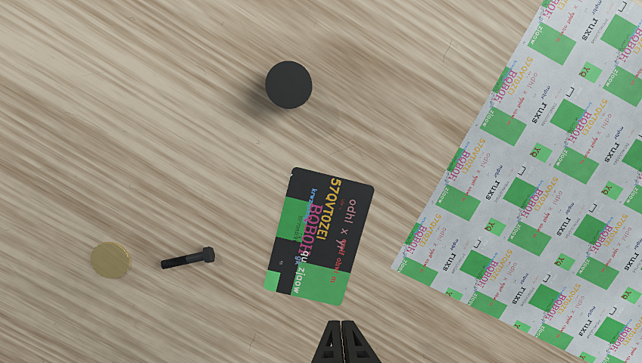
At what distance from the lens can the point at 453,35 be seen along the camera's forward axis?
237 millimetres

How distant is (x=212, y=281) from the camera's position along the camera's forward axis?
266 millimetres

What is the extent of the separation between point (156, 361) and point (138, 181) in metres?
0.128

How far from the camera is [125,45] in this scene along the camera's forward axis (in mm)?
235

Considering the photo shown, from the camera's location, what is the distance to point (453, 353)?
0.280 metres

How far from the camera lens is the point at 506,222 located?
26.1cm

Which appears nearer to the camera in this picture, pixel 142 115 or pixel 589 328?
pixel 142 115

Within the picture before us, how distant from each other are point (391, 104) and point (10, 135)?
234 mm

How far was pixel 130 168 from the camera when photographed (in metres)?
0.250

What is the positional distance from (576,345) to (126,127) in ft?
1.100

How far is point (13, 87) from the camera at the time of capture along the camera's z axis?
0.239m

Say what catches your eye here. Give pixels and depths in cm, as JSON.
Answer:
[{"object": "bolt", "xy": [190, 259], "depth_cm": 25.5}, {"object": "cap", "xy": [288, 85], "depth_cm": 21.4}, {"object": "coin", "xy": [110, 260], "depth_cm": 26.0}, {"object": "card", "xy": [318, 236], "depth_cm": 26.0}]

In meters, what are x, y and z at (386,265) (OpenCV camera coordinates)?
(0.044, 0.056, 0.266)

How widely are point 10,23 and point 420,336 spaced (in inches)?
12.70

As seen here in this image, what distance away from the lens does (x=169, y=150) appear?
24.8 cm

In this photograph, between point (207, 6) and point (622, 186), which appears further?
point (622, 186)

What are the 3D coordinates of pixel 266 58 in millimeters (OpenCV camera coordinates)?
(-33, -73, 238)

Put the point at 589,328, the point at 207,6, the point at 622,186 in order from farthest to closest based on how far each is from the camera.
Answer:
the point at 589,328
the point at 622,186
the point at 207,6
